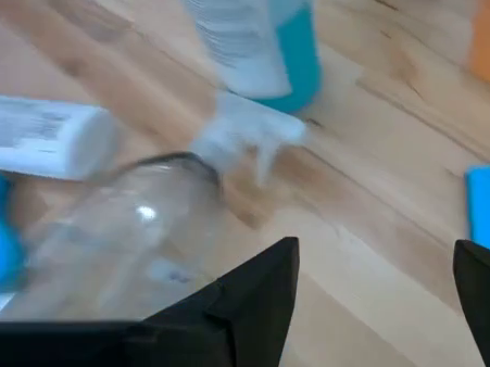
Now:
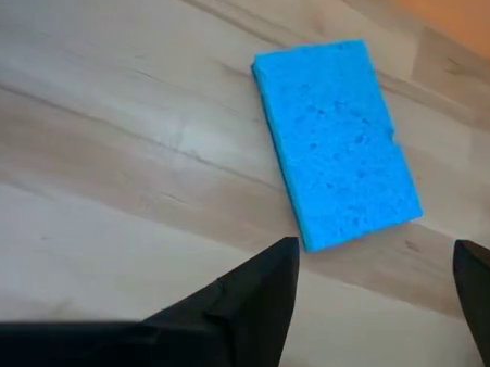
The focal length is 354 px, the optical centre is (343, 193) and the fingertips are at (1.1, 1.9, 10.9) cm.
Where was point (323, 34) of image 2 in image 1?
out of view
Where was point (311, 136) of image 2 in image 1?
out of view
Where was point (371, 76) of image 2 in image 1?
out of view
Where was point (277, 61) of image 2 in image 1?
[485, 173]
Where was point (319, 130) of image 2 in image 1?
out of view
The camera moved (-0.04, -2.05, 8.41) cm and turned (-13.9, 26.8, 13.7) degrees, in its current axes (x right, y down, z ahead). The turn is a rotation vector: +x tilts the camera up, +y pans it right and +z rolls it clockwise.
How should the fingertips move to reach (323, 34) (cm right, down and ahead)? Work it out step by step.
Same point in image 1: out of view, so can't triangulate
Depth ~ 21.0 cm
Right of the camera = (x - centre x) * depth / focal length = (323 - 343) * 21.0 / 354 = -1.2 cm
Down from the camera = (y - centre y) * depth / focal length = (34 - 193) * 21.0 / 354 = -9.4 cm
From the fingertips = (right, down, depth) - fingertips = (-1.2, -9.4, 21.0) - (1.1, 1.9, 10.9) = (-2.3, -11.3, 10.1) cm
Between the fingers? no
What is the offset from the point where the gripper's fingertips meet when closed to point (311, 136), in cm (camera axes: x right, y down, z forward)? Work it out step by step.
Same point in image 1: out of view, so can't triangulate
Depth ~ 17.6 cm
Right of the camera = (x - centre x) * depth / focal length = (311 - 343) * 17.6 / 354 = -1.6 cm
Down from the camera = (y - centre y) * depth / focal length = (136 - 193) * 17.6 / 354 = -2.8 cm
From the fingertips = (right, down, depth) - fingertips = (-1.6, -2.8, 17.6) - (1.1, 1.9, 10.9) = (-2.7, -4.7, 6.7) cm
Between the fingers? no
